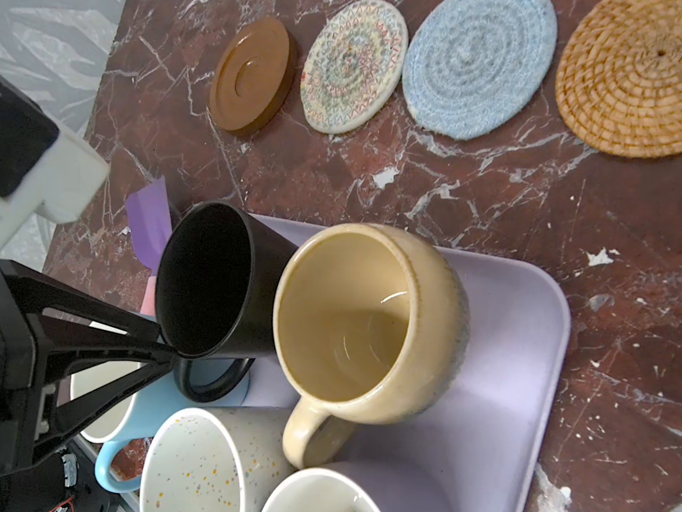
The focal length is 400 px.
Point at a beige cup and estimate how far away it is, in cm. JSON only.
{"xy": [372, 303], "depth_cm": 26.1}
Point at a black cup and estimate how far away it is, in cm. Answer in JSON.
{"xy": [227, 256], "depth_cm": 27.1}
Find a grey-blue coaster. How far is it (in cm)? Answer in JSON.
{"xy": [481, 48], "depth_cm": 27.2}
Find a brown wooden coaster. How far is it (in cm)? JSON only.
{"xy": [681, 53], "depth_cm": 21.2}
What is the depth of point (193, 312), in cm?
26.7
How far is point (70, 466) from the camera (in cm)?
44.1
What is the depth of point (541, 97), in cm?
25.3
